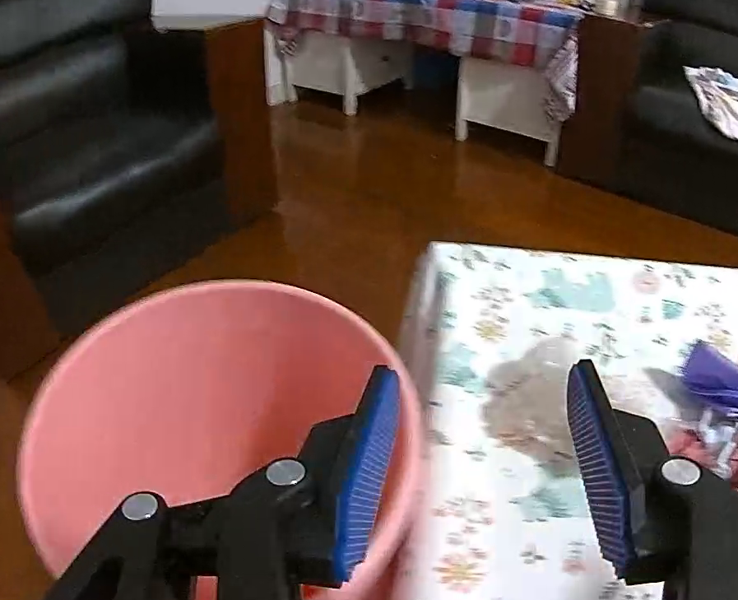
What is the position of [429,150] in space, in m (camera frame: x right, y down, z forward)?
(0.205, -0.524, 1.716)

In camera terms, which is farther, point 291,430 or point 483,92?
point 483,92

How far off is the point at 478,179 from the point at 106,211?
1096 mm

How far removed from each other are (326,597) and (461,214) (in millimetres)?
1282

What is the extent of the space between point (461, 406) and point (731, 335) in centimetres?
21.8

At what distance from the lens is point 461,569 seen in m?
0.209

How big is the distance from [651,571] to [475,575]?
171mm

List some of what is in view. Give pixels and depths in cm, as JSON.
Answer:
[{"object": "pink bin", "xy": [192, 411], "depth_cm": 35.8}]

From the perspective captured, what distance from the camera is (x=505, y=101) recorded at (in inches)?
61.76

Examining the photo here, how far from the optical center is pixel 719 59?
1.260 m

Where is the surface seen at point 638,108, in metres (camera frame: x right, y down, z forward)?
(0.743, -0.537, 1.200)

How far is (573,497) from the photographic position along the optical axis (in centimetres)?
23.7

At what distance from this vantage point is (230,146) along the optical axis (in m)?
1.179

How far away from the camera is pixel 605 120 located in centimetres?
129.8

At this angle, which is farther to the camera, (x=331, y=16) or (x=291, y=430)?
(x=331, y=16)

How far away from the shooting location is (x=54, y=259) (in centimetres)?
90.2

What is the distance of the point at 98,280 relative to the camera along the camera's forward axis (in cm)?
102.9

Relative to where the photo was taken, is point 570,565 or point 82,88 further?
point 82,88
